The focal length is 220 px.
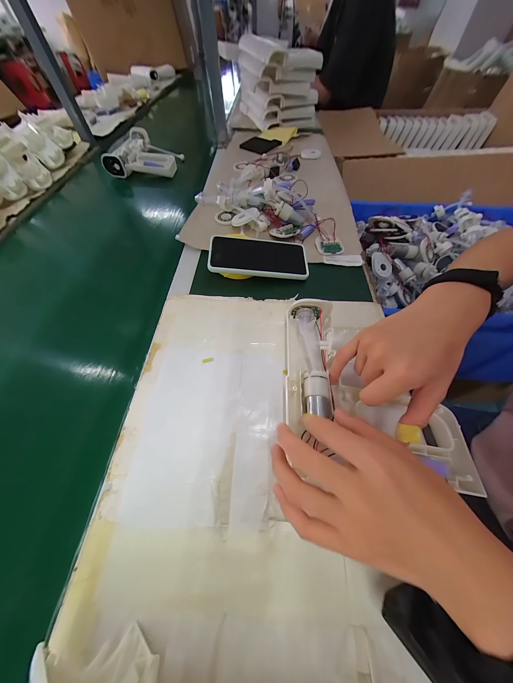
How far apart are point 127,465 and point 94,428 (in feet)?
1.907

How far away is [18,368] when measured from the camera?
0.619 m

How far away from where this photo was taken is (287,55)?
58.6cm

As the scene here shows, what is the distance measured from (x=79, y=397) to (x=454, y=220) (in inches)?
45.50

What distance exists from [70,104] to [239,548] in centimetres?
120.7

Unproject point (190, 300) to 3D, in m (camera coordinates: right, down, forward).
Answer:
(-0.105, -0.066, 0.346)

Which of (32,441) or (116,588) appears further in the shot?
(32,441)

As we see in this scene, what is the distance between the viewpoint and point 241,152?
0.690m

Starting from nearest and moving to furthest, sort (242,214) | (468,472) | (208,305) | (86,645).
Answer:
(86,645) < (468,472) < (208,305) < (242,214)

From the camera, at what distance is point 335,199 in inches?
22.40

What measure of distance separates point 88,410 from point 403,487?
827 millimetres

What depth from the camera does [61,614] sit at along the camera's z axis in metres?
0.171

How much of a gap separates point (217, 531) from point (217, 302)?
27.8cm

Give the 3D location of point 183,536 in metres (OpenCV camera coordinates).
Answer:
(-0.066, 0.175, 0.195)

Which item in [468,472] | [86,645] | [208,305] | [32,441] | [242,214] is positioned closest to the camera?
[86,645]

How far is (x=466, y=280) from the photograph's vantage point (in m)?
0.208

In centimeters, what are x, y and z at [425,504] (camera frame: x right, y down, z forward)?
(10.1, 9.8, 13.0)

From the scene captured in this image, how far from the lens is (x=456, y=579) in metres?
0.118

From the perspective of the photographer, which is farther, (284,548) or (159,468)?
(159,468)

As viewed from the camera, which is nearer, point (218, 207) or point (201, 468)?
point (201, 468)

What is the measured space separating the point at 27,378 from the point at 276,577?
2.667ft

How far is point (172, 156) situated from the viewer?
0.664 metres

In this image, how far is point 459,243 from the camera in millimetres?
485
